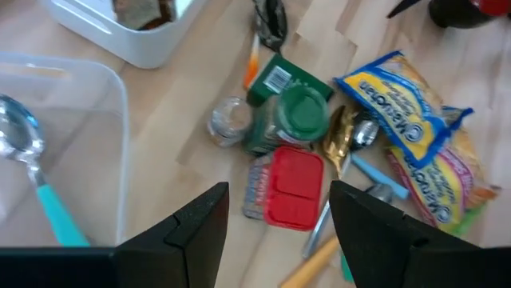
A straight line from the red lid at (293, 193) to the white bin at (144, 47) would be 17.8 cm long.
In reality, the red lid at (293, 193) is 4.6 cm wide.
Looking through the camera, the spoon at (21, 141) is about 21.2 cm away.
